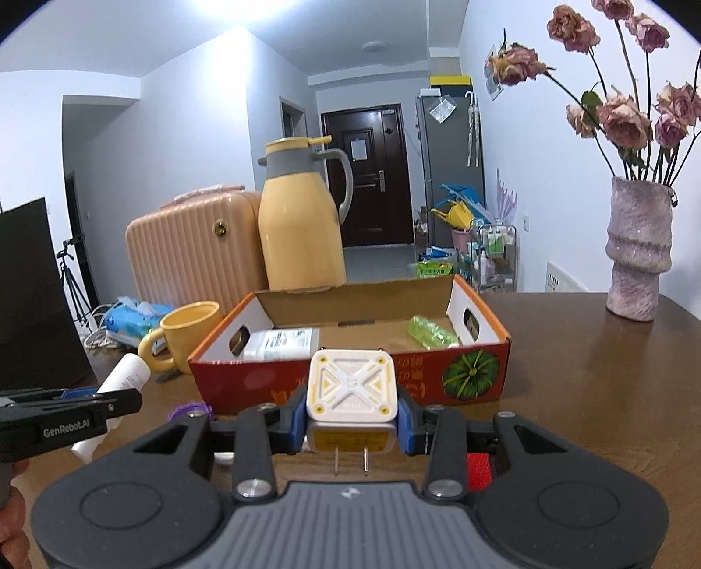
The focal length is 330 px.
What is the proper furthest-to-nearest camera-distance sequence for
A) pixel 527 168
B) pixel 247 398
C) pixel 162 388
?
pixel 527 168
pixel 162 388
pixel 247 398

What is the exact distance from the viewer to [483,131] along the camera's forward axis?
2.323 metres

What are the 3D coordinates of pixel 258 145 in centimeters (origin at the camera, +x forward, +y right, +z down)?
(263.6, -85.9, -157.7)

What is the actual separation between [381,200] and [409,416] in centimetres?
467.2

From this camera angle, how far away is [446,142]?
2592mm

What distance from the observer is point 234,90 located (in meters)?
2.271

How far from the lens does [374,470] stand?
0.832ft

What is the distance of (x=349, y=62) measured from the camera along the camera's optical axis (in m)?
3.368

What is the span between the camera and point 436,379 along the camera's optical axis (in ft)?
0.995

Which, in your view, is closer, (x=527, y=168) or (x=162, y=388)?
(x=162, y=388)

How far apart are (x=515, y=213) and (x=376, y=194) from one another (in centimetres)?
292.4

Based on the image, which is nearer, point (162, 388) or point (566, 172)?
point (162, 388)

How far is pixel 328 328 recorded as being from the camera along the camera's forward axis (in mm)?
530

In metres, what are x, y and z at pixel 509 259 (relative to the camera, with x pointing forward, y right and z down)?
(1.905, 1.014, -0.365)

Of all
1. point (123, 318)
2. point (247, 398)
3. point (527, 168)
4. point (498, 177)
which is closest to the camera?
point (247, 398)

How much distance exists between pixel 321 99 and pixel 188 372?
4872mm

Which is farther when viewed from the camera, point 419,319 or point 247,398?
point 419,319

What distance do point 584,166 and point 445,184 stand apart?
197.8 centimetres

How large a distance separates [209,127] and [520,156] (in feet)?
8.538

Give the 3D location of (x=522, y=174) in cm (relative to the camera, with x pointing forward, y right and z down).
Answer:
(158.1, 99.0, -82.1)

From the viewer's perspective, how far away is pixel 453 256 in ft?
9.033

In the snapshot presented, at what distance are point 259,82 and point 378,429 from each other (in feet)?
11.268

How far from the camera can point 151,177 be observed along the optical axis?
2731mm
